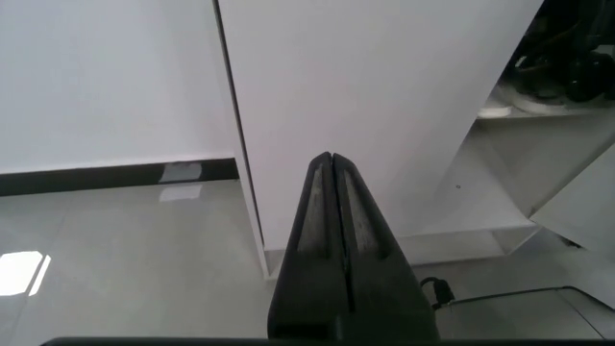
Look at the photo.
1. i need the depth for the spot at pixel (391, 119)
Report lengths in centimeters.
28.3 centimeters.
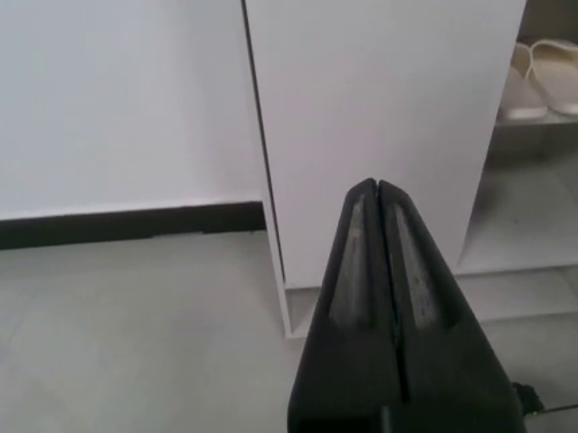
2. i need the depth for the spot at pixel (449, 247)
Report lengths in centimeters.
44.0 centimeters.
